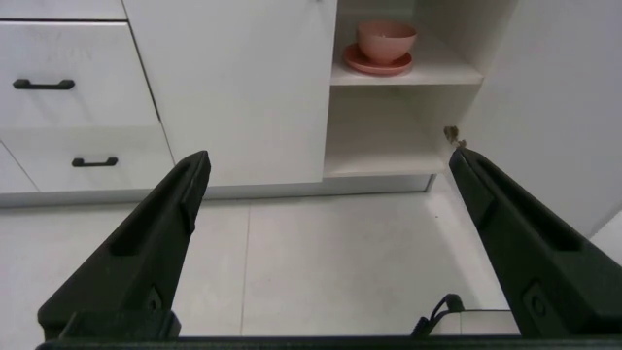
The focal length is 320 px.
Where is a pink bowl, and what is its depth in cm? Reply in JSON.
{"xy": [381, 44], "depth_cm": 73.2}
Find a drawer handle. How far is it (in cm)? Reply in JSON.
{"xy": [22, 84], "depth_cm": 62.9}
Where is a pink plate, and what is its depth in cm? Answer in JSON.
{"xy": [355, 58], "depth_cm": 77.0}
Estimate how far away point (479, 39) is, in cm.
76.5
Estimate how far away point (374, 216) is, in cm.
95.3
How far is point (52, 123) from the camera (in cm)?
70.8
